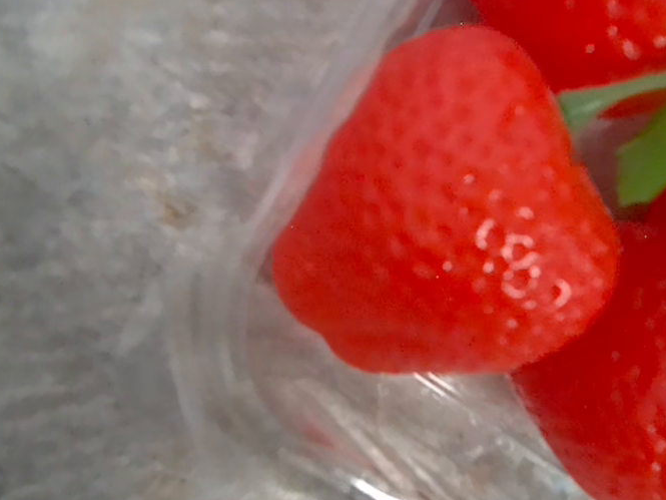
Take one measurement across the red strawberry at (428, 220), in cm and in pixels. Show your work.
Physical size ≈ 3.9 cm
Opposite edges: (279, 292), (573, 152)
Size in the image = sqrt((573 - 279)^2 + (292 - 152)^2) = 326 px
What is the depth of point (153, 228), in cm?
8.9
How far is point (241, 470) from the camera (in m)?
0.097
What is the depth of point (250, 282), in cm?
9.5
